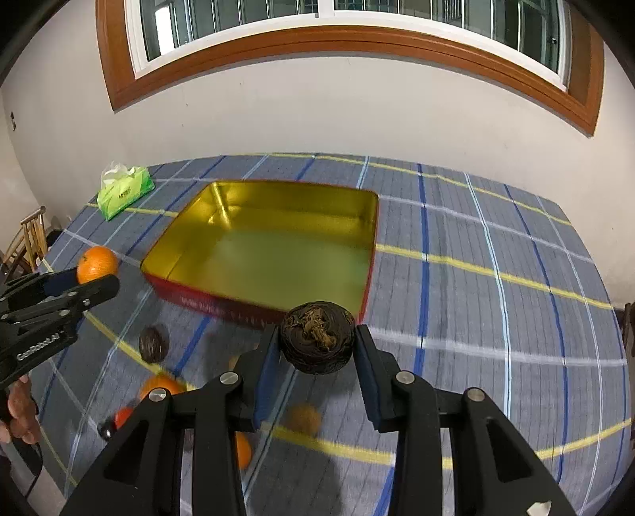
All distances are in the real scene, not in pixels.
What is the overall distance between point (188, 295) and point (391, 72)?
0.571 metres

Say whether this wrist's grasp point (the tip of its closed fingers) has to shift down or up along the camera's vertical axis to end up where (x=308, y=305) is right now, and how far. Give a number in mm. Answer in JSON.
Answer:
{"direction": "up", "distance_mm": 19}

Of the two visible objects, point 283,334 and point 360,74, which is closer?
point 283,334

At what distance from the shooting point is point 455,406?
0.204 ft

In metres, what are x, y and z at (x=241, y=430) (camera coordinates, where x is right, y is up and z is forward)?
(-0.023, -0.050, 0.062)

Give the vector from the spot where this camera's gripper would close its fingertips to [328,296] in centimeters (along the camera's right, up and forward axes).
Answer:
(1.2, 0.9, 11.4)

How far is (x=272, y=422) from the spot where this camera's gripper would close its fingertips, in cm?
10.2

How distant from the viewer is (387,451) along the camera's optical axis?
146mm

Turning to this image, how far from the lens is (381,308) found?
9.17 inches

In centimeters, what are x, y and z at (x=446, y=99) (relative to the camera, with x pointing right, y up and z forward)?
(29.9, 38.7, 39.7)

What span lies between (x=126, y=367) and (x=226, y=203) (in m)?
0.263

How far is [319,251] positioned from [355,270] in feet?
0.159

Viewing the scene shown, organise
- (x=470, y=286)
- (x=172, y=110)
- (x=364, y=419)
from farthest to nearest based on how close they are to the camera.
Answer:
(x=172, y=110)
(x=470, y=286)
(x=364, y=419)

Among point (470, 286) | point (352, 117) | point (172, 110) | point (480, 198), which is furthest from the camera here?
point (172, 110)

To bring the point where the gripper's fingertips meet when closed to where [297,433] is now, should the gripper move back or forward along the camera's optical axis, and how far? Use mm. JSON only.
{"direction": "forward", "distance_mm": 32}

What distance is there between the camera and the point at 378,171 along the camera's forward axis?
16.12 inches

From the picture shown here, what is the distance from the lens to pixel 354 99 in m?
0.462

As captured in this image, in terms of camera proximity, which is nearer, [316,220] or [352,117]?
[316,220]

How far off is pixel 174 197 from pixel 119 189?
148mm

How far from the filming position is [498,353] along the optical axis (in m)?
0.186

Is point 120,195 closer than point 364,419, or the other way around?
point 364,419

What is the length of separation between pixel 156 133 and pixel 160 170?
0.257 m

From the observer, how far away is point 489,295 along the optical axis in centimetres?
23.1

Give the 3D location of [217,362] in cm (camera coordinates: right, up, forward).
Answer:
(-9.1, -8.6, 20.2)

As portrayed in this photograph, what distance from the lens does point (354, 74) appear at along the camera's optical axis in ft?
1.359

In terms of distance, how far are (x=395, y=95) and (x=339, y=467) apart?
638 millimetres

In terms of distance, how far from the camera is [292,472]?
0.457ft
